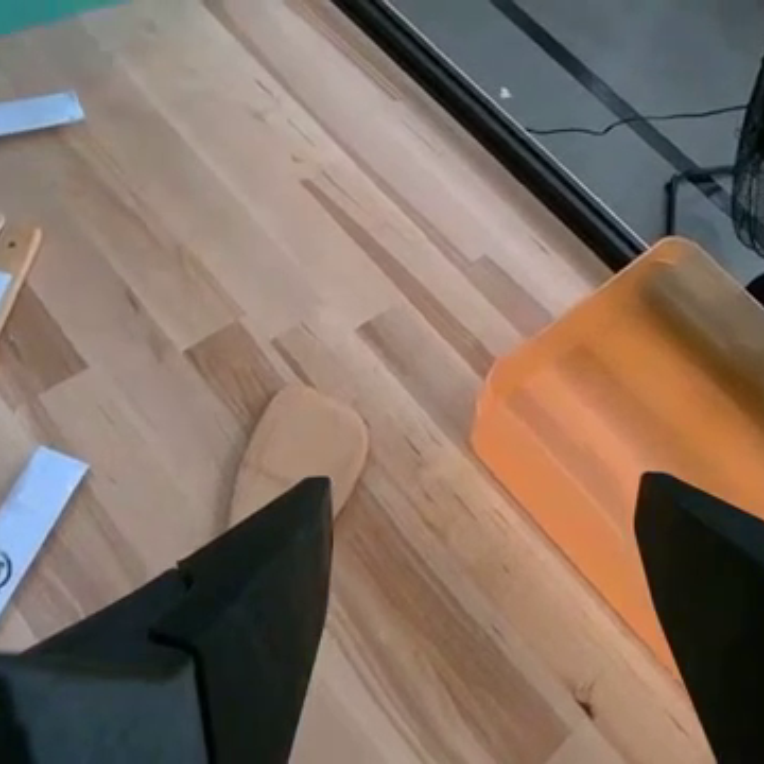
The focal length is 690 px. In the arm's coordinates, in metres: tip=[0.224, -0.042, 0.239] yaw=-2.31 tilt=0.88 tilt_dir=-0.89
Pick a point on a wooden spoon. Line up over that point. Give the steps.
Wooden spoon: pixel (296, 450)
Where the gripper would land: (357, 672)
Gap right in the picture ≈ -0.040 m
Gap up in the picture ≈ 0.112 m
Picture right, in the arm's axes = (cos(yaw), sin(yaw)) = (cos(-2.31), sin(-2.31)) = (-0.674, -0.739)
Picture up, in the arm's axes = (-sin(yaw), cos(yaw)) = (0.739, -0.674)
Move = gap right * picture right + gap up * picture up = -0.040 * (-0.674, -0.739) + 0.112 * (0.739, -0.674) = (0.110, -0.046) m
Goal = tip + move = (0.224, -0.042) + (0.110, -0.046) = (0.334, -0.088) m
Distance to move = sqrt(0.110^2 + (-0.046)^2) = 0.119 m
Lined up to begin with (within 0.02 m)? 0.119 >= 0.02, so no
